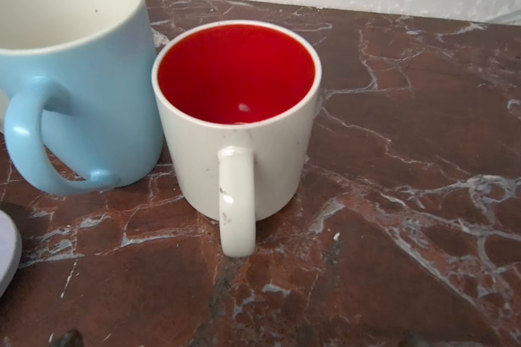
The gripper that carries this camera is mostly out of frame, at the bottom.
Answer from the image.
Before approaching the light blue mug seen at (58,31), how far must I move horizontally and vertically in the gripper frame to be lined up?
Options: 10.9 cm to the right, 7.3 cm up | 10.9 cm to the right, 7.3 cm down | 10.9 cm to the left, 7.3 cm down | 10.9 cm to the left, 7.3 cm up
10.9 cm to the left, 7.3 cm up
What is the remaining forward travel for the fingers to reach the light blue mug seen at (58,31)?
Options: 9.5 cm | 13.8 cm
13.8 cm
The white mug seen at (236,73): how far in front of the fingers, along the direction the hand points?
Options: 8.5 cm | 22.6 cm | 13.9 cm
13.9 cm
